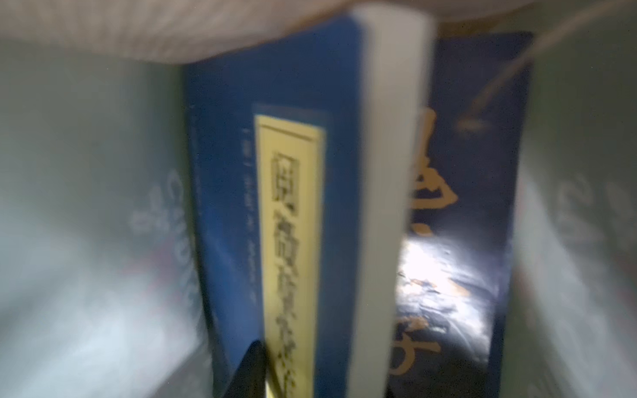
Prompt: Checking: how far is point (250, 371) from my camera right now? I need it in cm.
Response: The depth is 7.4 cm.

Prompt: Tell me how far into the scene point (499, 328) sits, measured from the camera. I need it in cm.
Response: The depth is 13.7 cm.

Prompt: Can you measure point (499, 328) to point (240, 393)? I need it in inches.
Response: Looks like 4.8 in.

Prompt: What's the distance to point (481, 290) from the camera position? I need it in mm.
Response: 133 mm from the camera.

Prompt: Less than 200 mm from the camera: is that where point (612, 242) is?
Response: yes

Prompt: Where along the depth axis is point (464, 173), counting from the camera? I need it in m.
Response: 0.120 m.

